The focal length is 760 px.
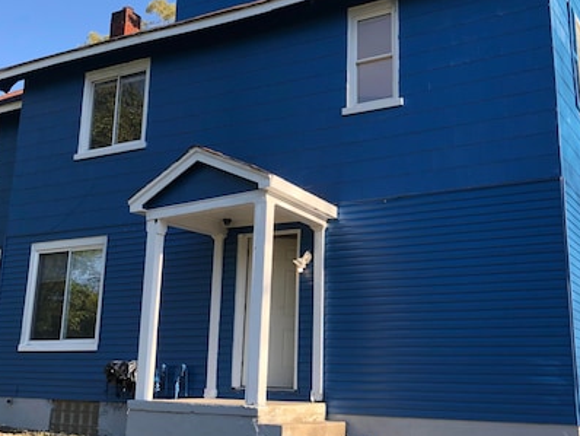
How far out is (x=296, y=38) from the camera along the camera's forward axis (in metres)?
10.3

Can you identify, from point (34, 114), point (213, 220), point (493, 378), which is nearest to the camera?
point (493, 378)

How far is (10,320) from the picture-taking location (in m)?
12.0

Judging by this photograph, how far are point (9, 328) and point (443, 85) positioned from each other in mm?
7663

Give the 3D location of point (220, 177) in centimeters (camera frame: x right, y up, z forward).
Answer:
(-81, 48, 883)

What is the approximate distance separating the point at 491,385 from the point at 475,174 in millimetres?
2304

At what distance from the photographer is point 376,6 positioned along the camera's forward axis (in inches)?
383

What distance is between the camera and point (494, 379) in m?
7.96

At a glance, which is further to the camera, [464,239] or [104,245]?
[104,245]

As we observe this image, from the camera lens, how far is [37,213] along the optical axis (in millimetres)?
12198

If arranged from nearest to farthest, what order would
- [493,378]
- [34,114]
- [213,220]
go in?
[493,378], [213,220], [34,114]

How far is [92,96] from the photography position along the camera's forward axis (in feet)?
40.3

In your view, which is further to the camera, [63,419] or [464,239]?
[63,419]

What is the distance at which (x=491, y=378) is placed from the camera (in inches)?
314

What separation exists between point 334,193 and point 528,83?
2.63m

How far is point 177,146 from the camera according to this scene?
36.2 feet

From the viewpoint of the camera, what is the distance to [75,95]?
12364mm

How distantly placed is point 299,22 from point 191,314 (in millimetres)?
4217

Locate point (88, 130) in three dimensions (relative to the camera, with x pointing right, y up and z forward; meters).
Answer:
(-3.23, 1.40, 12.12)

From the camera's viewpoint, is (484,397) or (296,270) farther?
(296,270)

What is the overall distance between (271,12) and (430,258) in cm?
413

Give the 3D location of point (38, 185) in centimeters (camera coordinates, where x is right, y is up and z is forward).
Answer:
(-408, 52, 1231)

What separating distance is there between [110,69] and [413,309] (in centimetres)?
651
